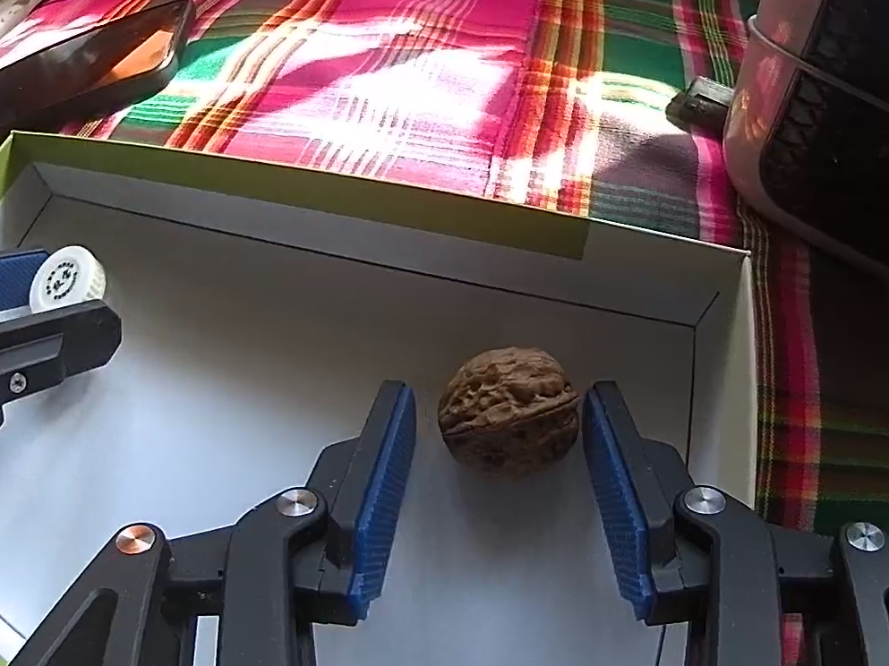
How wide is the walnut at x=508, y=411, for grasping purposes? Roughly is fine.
about 30 millimeters

